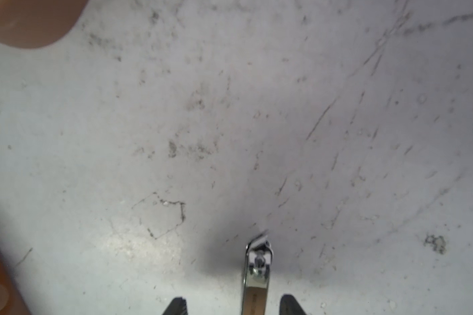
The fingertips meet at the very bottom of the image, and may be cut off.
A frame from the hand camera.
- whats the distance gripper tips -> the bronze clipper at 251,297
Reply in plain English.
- From the fingertips, the distance to the bronze clipper at 251,297 comes to 1.7 cm.
